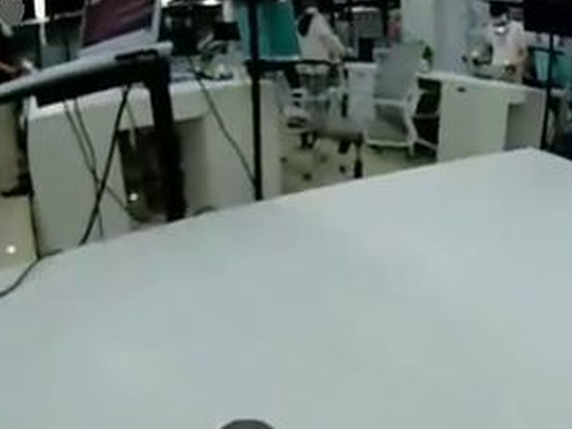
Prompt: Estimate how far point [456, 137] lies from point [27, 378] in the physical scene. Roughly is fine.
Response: 347 centimeters

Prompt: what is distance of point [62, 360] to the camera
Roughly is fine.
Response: 23 centimeters

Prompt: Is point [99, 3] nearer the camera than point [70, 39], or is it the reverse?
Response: point [99, 3]

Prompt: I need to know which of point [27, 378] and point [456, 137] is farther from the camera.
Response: point [456, 137]

